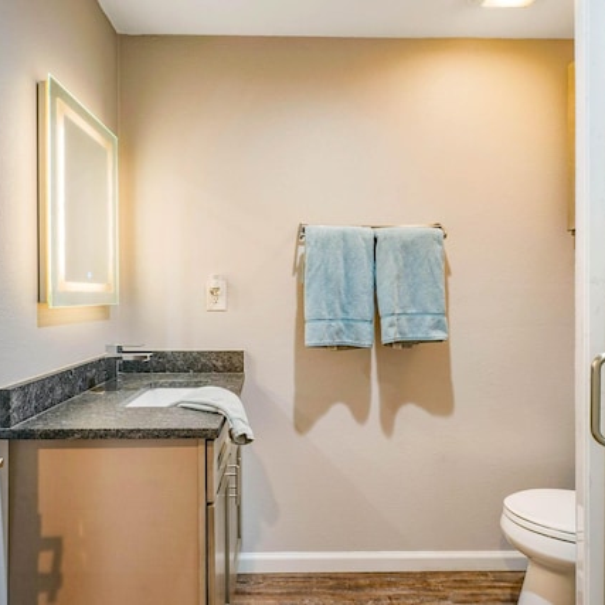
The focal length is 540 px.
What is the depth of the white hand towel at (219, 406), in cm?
160.1
